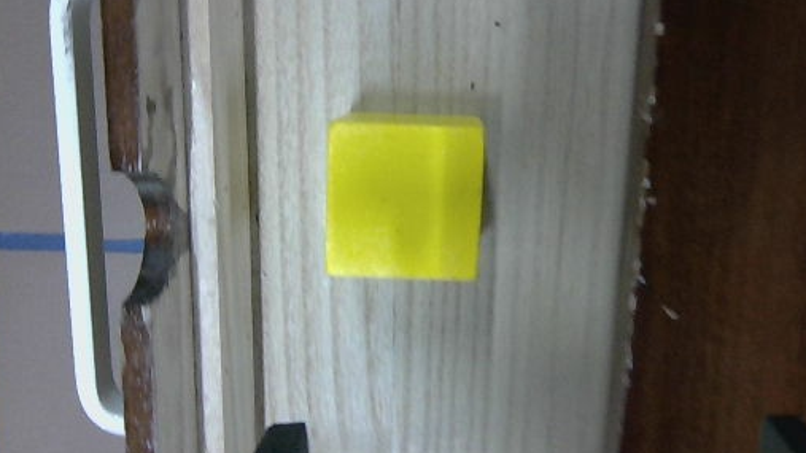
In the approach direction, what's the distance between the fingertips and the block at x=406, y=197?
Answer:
7.5 centimetres
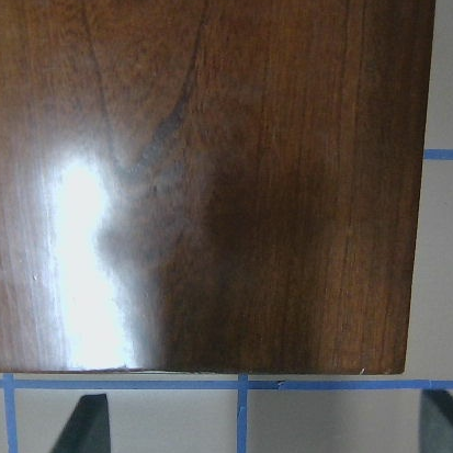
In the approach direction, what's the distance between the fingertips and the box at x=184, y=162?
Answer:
11.9 centimetres
